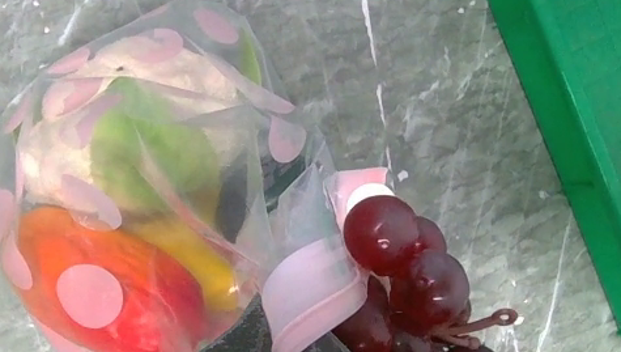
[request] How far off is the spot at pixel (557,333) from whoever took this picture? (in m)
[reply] Approx. 0.418 metres
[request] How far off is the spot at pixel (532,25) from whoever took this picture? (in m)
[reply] Approx. 0.354 metres
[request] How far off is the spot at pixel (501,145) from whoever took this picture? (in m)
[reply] Approx. 0.408 metres
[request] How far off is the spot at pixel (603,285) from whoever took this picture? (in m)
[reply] Approx. 0.422 metres
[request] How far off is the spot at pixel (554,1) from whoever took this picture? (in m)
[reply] Approx. 0.417 metres
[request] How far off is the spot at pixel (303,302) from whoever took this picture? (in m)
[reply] Approx. 0.122 metres
